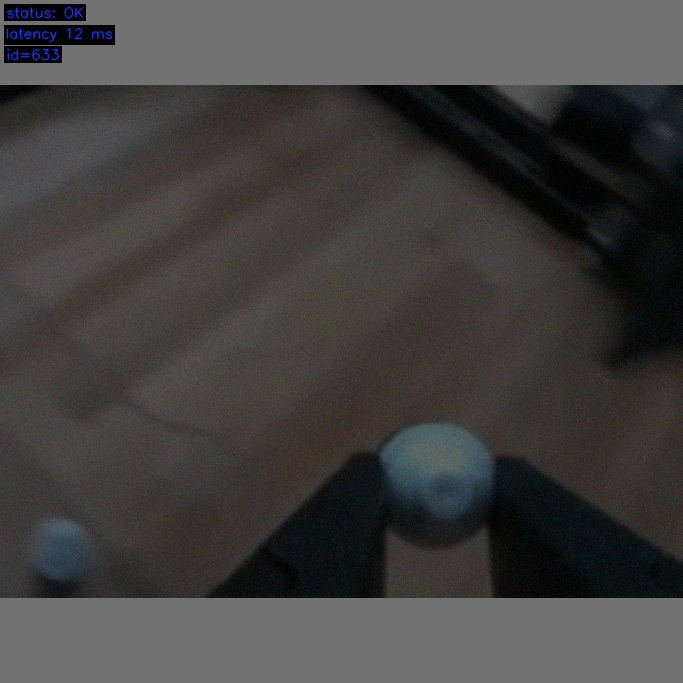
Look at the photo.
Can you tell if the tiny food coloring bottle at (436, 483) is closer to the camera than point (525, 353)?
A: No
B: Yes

B: Yes

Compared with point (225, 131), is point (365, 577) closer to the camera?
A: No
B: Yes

B: Yes

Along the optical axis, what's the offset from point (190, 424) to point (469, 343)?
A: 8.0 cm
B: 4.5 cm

A: 8.0 cm

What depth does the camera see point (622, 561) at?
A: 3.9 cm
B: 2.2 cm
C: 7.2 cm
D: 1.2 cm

C: 7.2 cm

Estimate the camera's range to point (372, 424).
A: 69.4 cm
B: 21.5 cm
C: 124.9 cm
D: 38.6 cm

D: 38.6 cm

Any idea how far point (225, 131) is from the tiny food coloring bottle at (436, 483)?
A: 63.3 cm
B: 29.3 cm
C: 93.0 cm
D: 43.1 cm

D: 43.1 cm

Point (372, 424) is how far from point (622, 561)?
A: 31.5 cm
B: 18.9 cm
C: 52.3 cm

A: 31.5 cm

